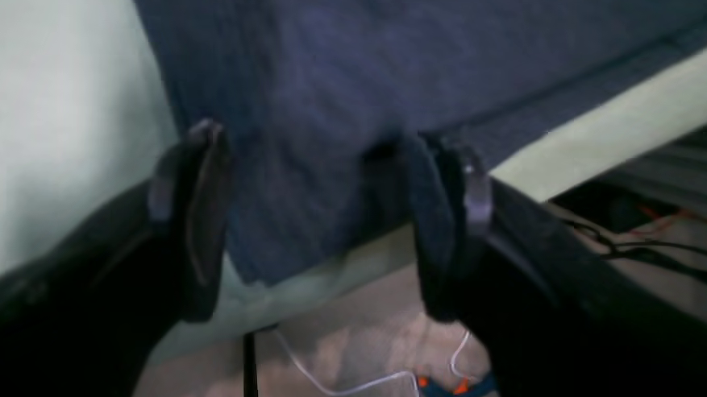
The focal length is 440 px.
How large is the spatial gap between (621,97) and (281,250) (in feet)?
0.412

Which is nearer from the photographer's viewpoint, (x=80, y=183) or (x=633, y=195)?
(x=80, y=183)

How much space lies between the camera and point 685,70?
15.8 centimetres

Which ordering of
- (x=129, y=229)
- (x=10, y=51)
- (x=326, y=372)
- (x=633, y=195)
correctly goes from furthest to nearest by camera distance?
1. (x=326, y=372)
2. (x=633, y=195)
3. (x=10, y=51)
4. (x=129, y=229)

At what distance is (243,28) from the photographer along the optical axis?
11.7 cm

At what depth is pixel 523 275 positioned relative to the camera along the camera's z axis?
0.072m

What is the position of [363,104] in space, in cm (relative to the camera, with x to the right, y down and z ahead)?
(0.3, -2.7, 12.8)

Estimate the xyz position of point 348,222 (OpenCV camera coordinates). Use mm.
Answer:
(-2, 7, 133)

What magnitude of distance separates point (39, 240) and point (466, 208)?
129 millimetres

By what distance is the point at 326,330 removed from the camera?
98.7 cm

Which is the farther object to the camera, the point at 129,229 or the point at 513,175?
the point at 513,175

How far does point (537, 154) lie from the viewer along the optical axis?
0.155 m

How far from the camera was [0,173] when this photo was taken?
4.83 inches

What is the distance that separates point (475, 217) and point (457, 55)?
80 millimetres

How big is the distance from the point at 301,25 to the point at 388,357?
1.008 m

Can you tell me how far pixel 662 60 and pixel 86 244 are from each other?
0.177 metres

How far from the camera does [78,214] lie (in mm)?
130

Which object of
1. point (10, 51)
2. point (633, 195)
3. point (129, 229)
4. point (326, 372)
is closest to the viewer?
point (129, 229)

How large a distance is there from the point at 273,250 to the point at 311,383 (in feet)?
3.203

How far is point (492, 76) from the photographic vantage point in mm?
144

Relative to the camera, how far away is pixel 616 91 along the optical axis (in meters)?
0.153

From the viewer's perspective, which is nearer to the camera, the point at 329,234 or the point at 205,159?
the point at 205,159

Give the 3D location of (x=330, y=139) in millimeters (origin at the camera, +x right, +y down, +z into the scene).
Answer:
(-7, -17, 126)
